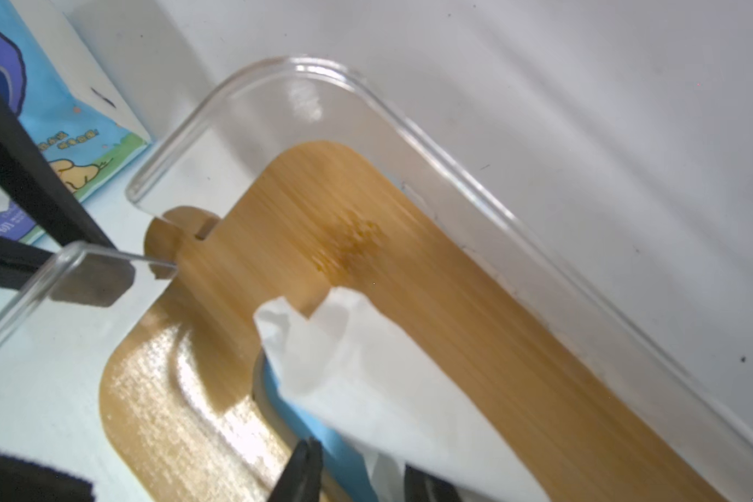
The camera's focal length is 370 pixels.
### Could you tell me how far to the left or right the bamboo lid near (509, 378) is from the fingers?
4 centimeters right

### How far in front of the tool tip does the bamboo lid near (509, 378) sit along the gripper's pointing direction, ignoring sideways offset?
1 centimeter

